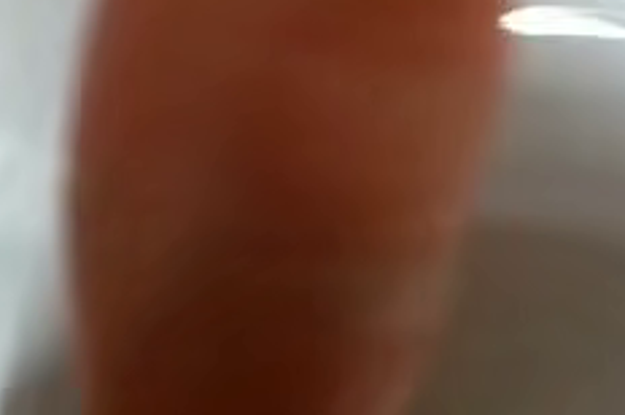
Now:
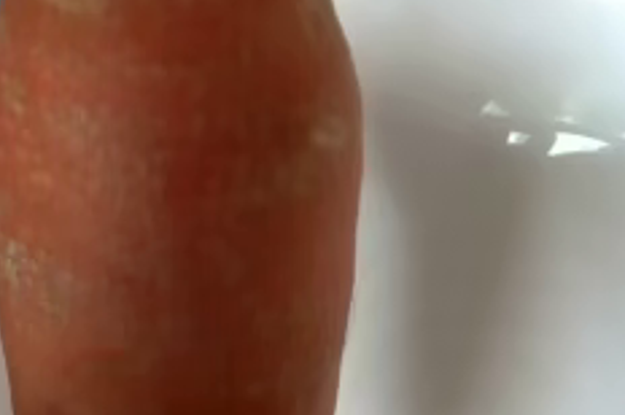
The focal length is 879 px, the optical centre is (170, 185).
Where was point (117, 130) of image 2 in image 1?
moved
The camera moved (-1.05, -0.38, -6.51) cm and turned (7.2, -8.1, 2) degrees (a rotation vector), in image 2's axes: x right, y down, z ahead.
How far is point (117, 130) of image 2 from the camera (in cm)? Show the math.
Same point in image 1: it moved, so can't triangulate
Estimated depth: about 6.8 cm
